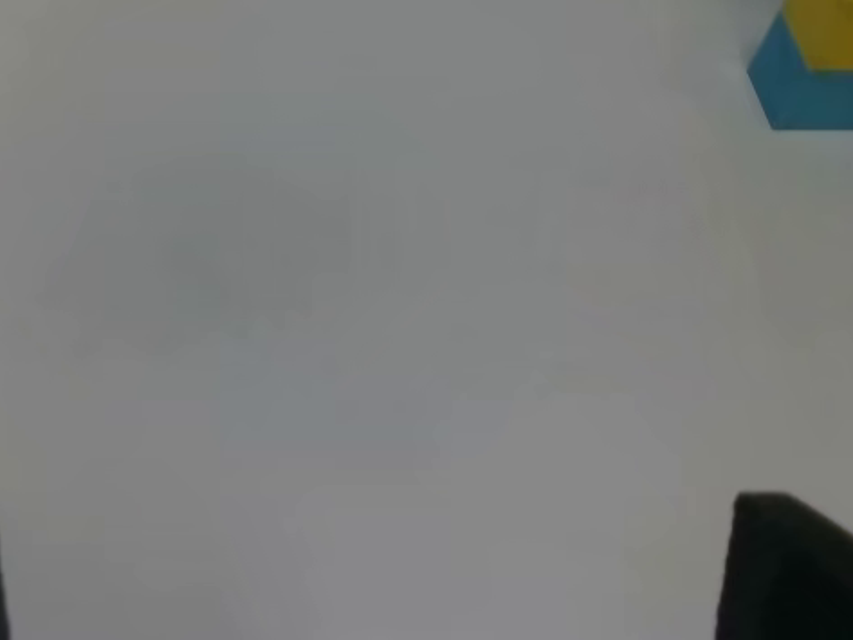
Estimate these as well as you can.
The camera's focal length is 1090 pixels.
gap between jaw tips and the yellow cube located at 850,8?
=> 0.403 metres
